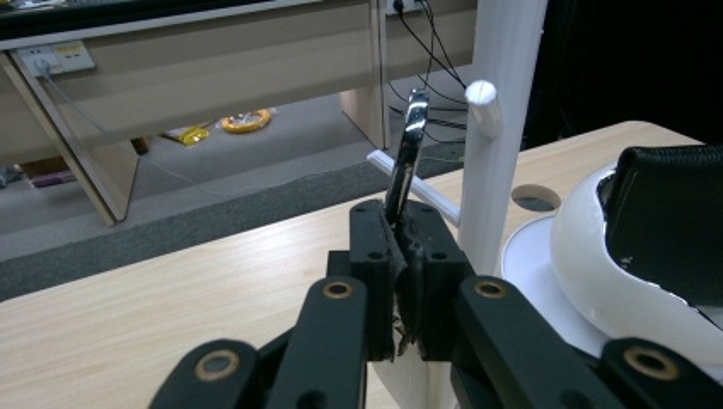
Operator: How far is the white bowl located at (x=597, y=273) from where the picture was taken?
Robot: around 20.7 cm
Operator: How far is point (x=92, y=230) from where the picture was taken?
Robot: around 134.4 cm
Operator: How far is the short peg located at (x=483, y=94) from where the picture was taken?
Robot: around 11.7 cm
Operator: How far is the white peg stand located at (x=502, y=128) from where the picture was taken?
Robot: around 12.9 cm
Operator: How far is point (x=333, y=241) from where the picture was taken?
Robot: around 36.7 cm
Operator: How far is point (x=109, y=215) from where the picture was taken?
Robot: around 134.0 cm
